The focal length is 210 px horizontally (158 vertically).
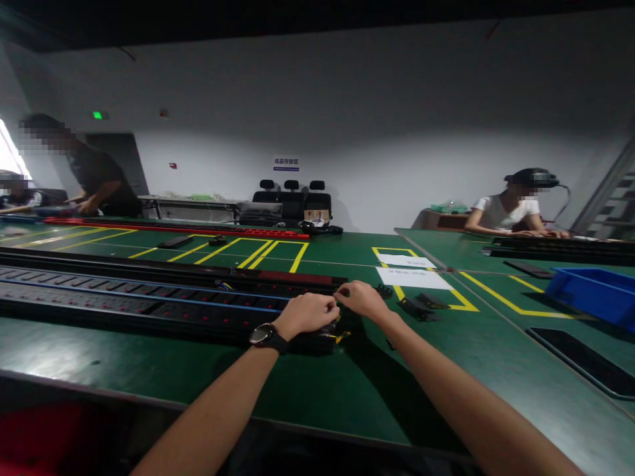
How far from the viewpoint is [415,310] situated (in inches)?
21.27

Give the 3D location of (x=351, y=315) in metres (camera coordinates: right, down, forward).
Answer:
(0.076, 0.234, 0.476)

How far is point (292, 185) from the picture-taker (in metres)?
3.121

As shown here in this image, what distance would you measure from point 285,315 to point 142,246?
0.924 m

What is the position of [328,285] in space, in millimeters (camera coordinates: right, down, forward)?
(28, 171, 568)

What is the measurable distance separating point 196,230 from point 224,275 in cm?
73.4

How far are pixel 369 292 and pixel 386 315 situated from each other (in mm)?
68

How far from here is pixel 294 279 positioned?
581mm

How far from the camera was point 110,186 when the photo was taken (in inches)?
60.90

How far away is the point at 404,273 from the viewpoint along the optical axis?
78.4 cm

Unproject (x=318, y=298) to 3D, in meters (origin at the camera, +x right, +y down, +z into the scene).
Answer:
(0.001, 0.159, 0.411)

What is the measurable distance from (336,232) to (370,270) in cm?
55.3

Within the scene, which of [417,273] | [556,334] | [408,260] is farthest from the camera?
[408,260]

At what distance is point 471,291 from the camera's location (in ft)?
2.234

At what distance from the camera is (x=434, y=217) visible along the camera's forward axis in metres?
3.104

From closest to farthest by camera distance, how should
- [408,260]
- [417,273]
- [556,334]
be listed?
[556,334], [417,273], [408,260]

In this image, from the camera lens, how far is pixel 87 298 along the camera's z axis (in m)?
0.440

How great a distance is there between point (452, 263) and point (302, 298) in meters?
0.819

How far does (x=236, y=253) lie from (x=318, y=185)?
96.63 inches

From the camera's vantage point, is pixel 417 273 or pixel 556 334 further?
pixel 417 273

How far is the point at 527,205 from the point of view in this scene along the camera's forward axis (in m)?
1.621

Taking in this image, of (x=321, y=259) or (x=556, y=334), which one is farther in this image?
(x=321, y=259)

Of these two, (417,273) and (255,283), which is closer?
(255,283)
